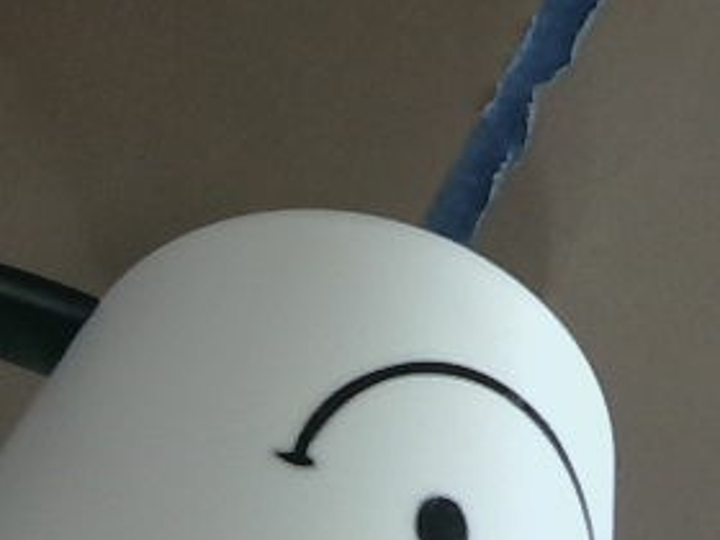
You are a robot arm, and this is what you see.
Between the spot at pixel <153, 191> and the spot at pixel <237, 500>, which is nearer the lens?
The spot at pixel <237, 500>.
Assess if the spot at pixel <158, 281> is at a larger distance from the camera than the spot at pixel <572, 309>.
No.
What depth does the camera see the spot at pixel <657, 65> at? Measure in millimetres.
196 mm.
How far does the spot at pixel <657, 65> sit from the spot at pixel <153, 191>? Measure in millimetres.
89 mm.
